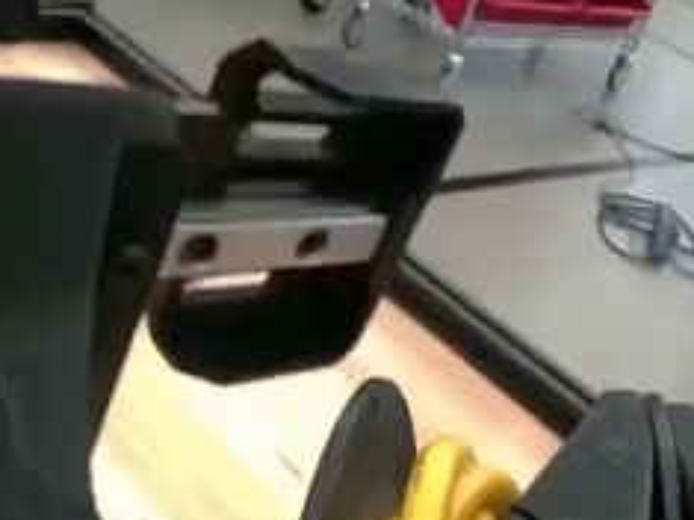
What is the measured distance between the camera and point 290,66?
0.14m

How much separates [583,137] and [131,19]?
145.5cm

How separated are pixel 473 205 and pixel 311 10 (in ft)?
4.18

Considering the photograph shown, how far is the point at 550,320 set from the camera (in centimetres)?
211.9

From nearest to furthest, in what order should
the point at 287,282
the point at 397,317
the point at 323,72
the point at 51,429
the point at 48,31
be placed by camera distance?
the point at 51,429 < the point at 323,72 < the point at 287,282 < the point at 397,317 < the point at 48,31

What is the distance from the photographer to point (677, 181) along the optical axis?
10.224 feet

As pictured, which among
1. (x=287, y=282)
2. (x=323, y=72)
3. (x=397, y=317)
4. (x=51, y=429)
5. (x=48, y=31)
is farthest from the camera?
(x=48, y=31)

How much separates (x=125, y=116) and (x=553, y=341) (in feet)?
6.58

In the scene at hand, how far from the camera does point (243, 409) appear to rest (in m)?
0.41

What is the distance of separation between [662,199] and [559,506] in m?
3.04

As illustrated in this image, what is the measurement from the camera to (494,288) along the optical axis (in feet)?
7.11

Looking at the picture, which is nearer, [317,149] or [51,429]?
[51,429]

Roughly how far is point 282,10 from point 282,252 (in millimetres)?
3347

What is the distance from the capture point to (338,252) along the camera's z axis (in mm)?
162

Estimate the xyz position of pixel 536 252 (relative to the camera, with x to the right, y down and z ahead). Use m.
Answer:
(0.482, -0.019, 2.393)

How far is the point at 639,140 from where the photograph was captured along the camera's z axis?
3.41m

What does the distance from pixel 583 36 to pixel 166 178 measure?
353.4cm

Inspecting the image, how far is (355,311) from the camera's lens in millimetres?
175

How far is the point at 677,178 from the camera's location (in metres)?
3.15

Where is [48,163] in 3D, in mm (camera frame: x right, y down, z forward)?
(-28, -9, 103)

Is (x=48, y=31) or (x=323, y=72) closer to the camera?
(x=323, y=72)

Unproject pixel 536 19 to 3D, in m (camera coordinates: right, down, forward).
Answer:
(0.652, -0.829, 3.243)
